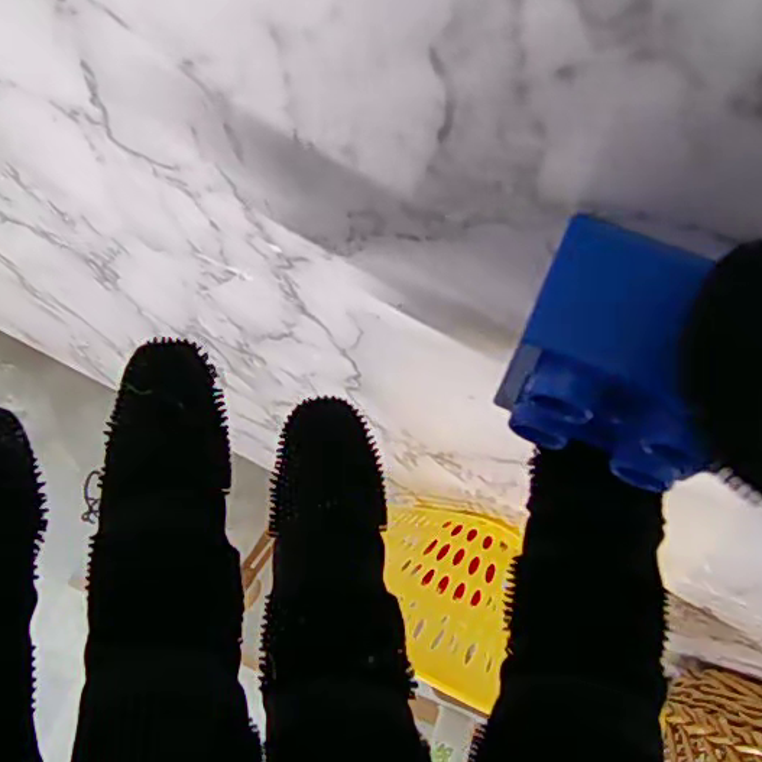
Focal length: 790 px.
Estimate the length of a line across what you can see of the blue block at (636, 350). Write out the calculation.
Actual size ~ 2.7 cm
Edge pixels: (597, 447), (679, 247)
Apparent size = sqrt((679 - 597)**2 + (447 - 247)**2) = 216 px
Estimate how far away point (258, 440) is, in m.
0.456
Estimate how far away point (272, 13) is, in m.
0.094
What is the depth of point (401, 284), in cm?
15.1
